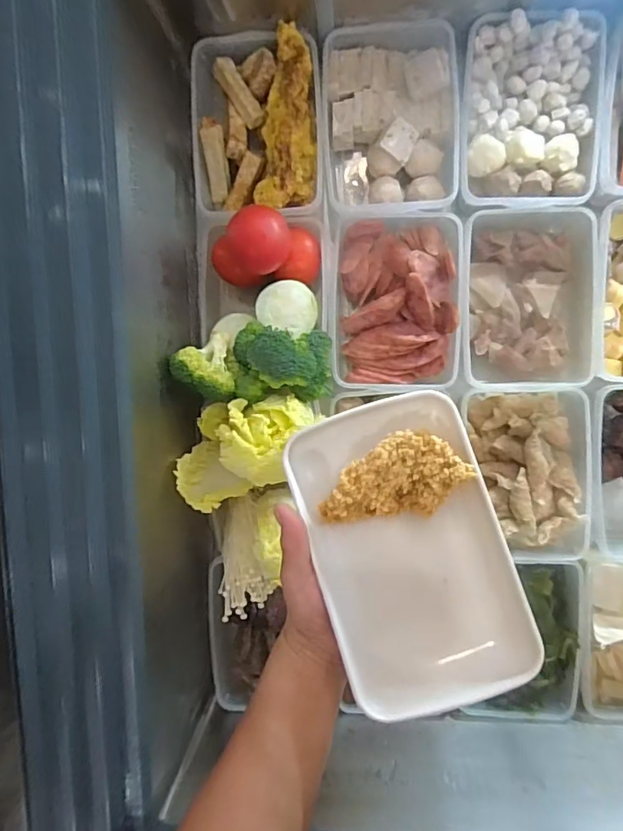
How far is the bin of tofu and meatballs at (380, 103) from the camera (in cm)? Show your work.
Edge pixels: (390, 22), (390, 213)
True size ~ 19.5 cm
Size in pixels = 213 - 22 = 191 px
Focal length ~ 510 px
Depth = focal length * true size / size in pixels = 510 * 19.5 / 191 = 52.1 cm
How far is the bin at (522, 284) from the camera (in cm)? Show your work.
Edge pixels: (530, 209), (530, 385)
True size ~ 18.2 cm
Size in pixels = 385 - 209 = 176 px
Depth = focal length * true size / size in pixels = 510 * 18.2 / 176 = 52.7 cm
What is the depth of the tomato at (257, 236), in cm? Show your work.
Edge pixels: (256, 205), (256, 276)
True size ~ 7.0 cm
Size in pixels = 276 - 205 = 71 px
Depth = focal length * true size / size in pixels = 510 * 7.0 / 71 = 50.3 cm
